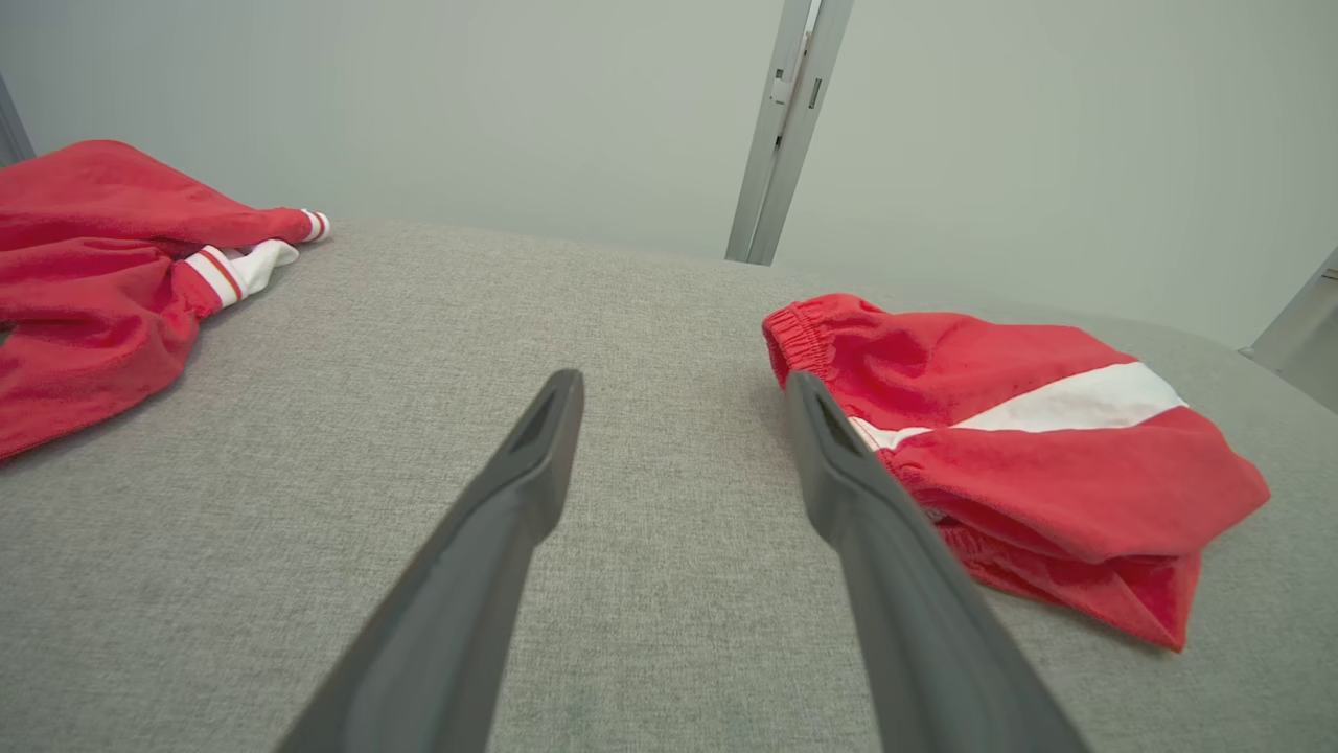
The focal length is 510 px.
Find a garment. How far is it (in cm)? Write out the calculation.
Location: (1075, 482)
Edge pixels: (777, 310), (1200, 550)
Size in the image = √((1200 - 777)² + (550 - 310)²) = 486 px
Physical size ≈ 20.1 cm
Depth = focal length · physical size / size in the image = 510 · 20.1 / 486 = 21.1 cm
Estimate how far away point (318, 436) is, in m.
0.218
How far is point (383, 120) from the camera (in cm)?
64.8
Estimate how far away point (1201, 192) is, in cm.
74.1
